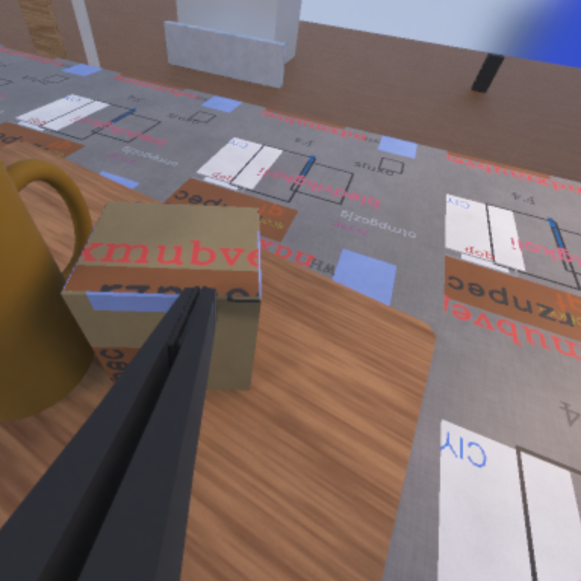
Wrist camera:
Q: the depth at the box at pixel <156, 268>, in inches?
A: About 4.9 inches.
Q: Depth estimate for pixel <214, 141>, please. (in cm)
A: About 36.2 centimeters.
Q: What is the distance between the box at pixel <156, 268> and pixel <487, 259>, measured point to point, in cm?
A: About 27.3 centimeters.
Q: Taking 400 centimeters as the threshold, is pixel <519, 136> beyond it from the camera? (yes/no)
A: No.
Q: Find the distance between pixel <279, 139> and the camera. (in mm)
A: About 384 millimeters.
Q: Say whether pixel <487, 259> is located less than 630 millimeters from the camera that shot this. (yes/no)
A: Yes.
